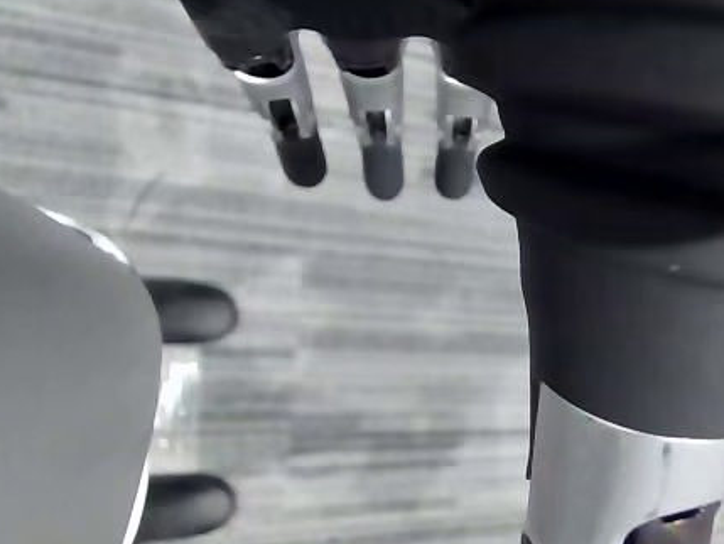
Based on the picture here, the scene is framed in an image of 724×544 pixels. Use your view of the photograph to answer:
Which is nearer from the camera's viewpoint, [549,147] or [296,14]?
[549,147]

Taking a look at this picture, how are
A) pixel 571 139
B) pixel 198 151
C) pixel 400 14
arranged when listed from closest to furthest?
1. pixel 571 139
2. pixel 400 14
3. pixel 198 151

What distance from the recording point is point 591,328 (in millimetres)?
69

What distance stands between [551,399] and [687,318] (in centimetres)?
2.8

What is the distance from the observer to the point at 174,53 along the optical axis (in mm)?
602

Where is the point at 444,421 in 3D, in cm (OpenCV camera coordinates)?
(11.0, 19.6, 66.1)

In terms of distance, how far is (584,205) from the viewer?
5.9 cm

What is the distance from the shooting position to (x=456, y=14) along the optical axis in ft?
0.224

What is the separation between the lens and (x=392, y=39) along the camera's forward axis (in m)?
0.101

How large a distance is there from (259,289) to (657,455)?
0.562m

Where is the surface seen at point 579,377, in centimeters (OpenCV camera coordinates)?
(3.4, 1.6, 7.6)

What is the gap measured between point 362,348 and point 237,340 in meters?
0.146

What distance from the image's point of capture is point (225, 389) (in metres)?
0.609

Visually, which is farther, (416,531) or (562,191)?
(416,531)

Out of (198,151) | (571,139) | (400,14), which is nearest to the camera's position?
(571,139)

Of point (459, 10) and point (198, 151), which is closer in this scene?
point (459, 10)

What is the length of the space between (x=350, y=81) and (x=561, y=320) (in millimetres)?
101

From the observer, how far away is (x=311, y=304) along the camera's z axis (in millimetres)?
628

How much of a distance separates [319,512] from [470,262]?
0.365 metres

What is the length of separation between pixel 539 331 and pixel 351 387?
574 mm

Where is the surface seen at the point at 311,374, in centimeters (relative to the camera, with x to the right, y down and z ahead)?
(-5.9, 12.3, 62.7)

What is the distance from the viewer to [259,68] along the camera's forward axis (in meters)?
0.130

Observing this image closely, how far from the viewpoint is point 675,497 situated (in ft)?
0.275
